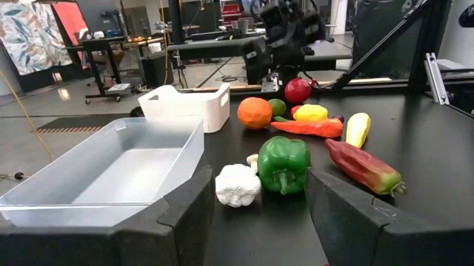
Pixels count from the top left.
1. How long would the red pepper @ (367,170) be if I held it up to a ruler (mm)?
approximately 131 mm
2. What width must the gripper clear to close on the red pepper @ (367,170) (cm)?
approximately 4.2 cm
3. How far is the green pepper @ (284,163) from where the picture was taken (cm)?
approximately 30.4 cm
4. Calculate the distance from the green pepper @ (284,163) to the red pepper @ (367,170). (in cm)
approximately 11.9 cm
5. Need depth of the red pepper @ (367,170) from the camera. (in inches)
approximately 12.7 in
